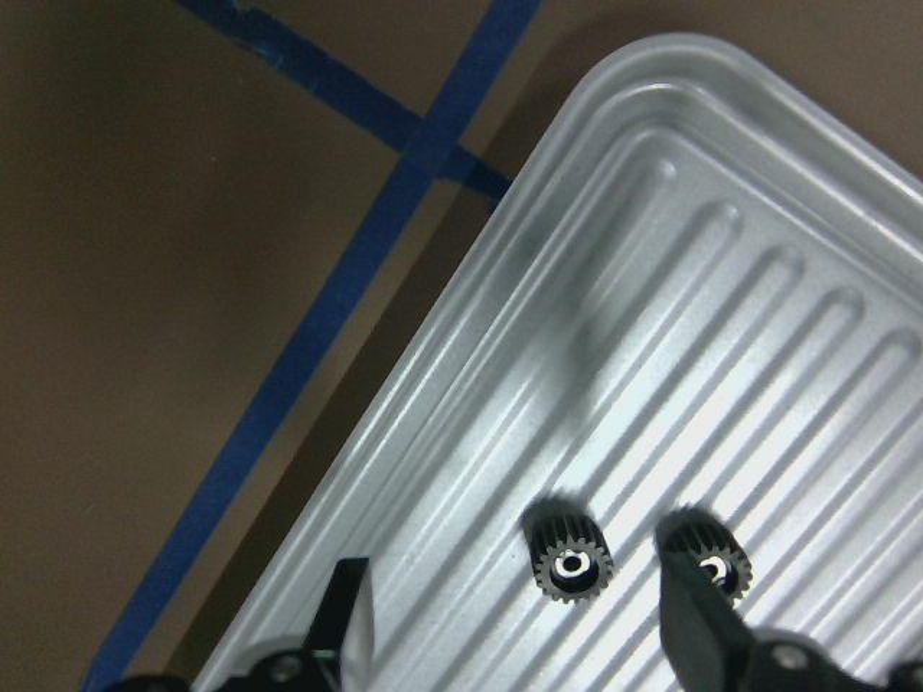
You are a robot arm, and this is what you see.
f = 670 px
which way does the tape crossing at 434,143 move in the image to get to the ribbed metal tray at 476,375, up or down? Format: JSON -> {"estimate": "down"}
Quick check: is the hand left or right of the tape crossing at 434,143 in the frame? Format: JSON -> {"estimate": "right"}
